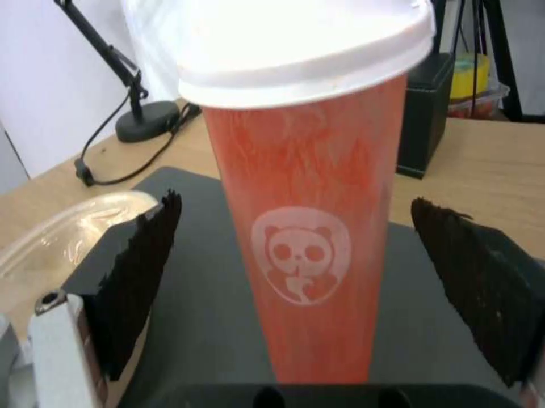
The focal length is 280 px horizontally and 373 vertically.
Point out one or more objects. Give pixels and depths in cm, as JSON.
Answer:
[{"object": "cup", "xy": [306, 227], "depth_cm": 8.7}]

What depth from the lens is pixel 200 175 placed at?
43.7 cm

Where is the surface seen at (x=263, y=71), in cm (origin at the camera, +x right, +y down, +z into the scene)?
(-0.2, -2.3, 6.4)

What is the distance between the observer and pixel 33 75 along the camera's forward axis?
76.5 cm

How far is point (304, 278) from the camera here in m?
0.10

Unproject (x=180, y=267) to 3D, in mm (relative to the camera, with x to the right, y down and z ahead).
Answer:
(-99, 52, 297)

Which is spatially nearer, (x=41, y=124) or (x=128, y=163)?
(x=128, y=163)

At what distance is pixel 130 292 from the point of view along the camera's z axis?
0.264 ft

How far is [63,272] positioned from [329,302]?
9.95 inches

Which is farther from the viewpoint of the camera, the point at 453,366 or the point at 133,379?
the point at 133,379

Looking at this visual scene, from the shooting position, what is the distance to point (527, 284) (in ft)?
0.23

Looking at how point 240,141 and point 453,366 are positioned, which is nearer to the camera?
point 240,141

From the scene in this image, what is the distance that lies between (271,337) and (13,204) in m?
0.52

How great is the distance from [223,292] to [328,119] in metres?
0.22

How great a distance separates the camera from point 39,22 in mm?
742

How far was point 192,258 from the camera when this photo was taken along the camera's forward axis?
304 millimetres

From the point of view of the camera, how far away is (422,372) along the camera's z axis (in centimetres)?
18.9

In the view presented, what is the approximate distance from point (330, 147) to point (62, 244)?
0.896 feet
